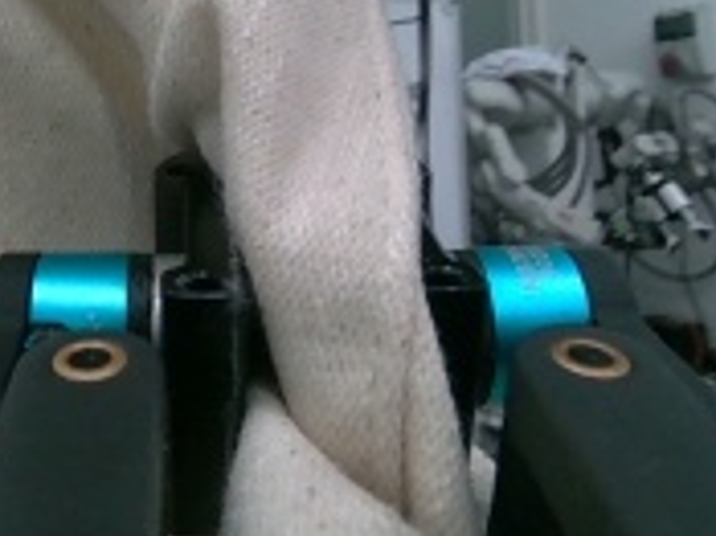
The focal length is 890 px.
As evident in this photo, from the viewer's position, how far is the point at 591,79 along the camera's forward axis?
327.7 centimetres

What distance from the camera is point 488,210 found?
2.955m

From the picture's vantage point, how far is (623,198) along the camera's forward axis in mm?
3128

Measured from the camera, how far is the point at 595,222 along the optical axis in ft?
9.987

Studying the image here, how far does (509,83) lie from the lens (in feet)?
9.914

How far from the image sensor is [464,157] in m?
2.698

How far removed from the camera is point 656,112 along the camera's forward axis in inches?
131.95

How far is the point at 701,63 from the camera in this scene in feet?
11.517
